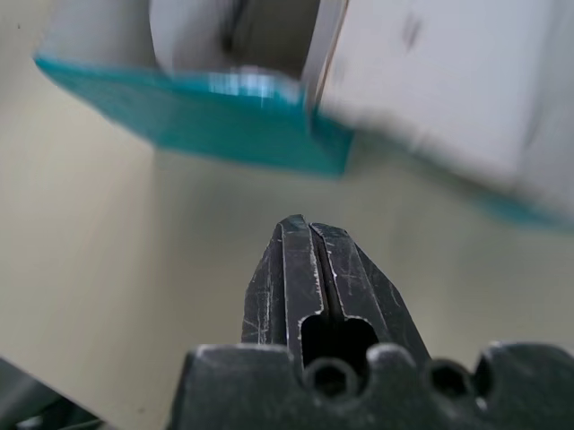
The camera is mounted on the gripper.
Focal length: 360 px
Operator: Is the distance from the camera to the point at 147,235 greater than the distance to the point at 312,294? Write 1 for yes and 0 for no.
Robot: 1
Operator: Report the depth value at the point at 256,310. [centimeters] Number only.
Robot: 6.4
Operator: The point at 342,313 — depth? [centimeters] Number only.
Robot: 6.1
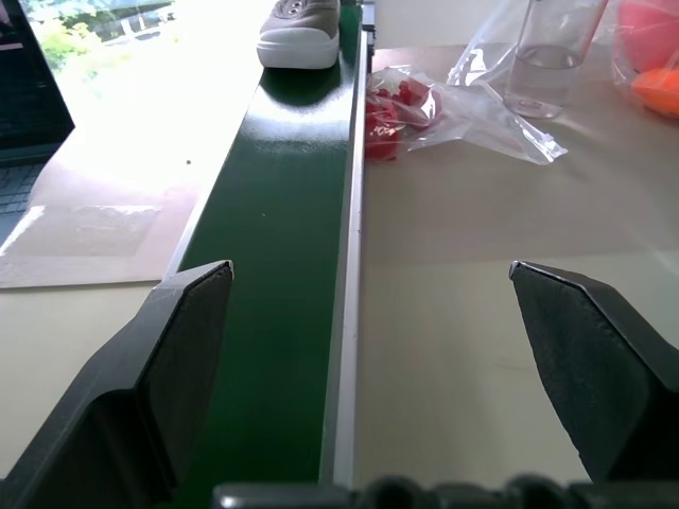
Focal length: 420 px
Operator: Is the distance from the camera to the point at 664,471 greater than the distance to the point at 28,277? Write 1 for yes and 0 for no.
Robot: 0
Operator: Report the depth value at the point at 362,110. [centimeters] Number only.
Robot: 27.5
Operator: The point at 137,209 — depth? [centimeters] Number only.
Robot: 29.6
